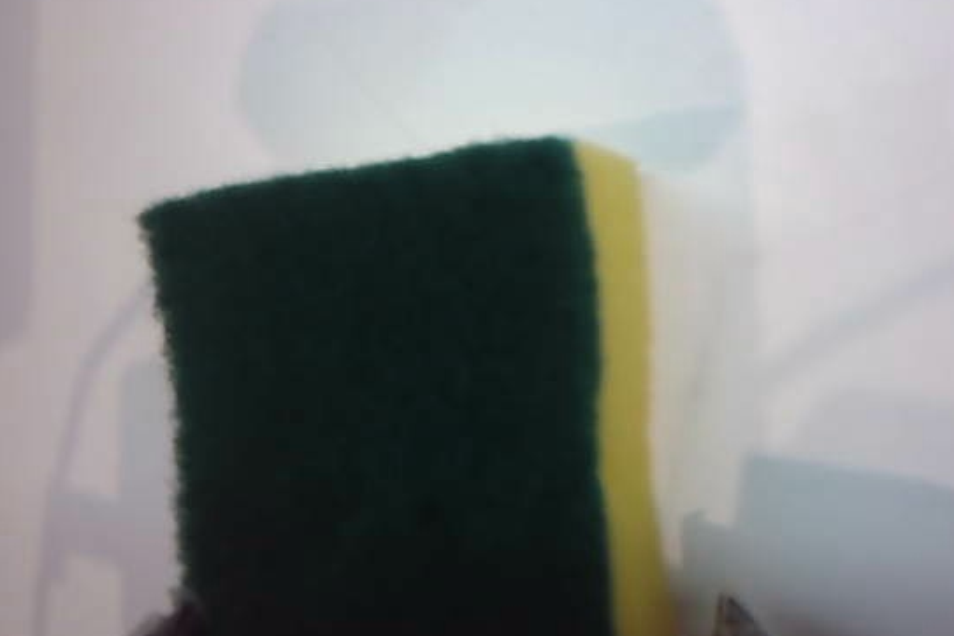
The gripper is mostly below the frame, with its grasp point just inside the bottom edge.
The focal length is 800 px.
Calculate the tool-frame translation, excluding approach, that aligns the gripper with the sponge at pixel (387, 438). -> Left: 0.013 m and up: 0.004 m
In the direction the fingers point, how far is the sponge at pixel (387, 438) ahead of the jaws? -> About 0.025 m
